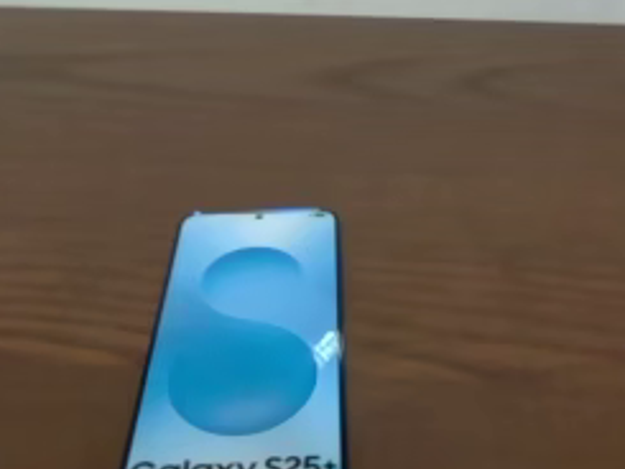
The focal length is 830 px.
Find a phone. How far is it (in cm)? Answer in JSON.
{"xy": [235, 444], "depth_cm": 28.1}
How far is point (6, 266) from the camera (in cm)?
37.0
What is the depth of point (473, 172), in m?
0.44
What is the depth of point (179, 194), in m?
0.42
